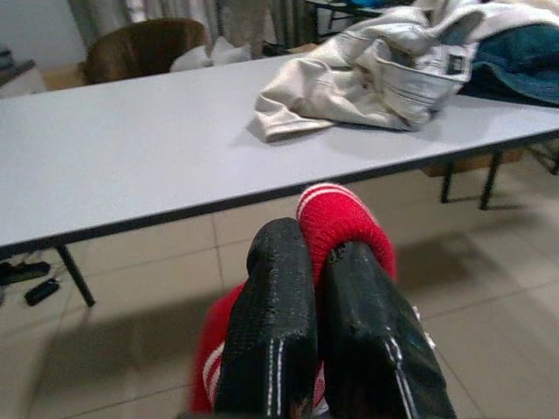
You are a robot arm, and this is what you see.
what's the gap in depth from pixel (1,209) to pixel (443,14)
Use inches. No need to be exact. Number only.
4
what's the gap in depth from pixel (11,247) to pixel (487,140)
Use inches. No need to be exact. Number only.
4
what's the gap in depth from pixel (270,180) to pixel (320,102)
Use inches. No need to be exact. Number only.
4
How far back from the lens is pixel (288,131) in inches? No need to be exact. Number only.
18
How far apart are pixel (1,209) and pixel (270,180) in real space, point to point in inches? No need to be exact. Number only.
12
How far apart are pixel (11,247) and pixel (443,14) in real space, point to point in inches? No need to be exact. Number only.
24
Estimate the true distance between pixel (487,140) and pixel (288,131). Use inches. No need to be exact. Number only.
10
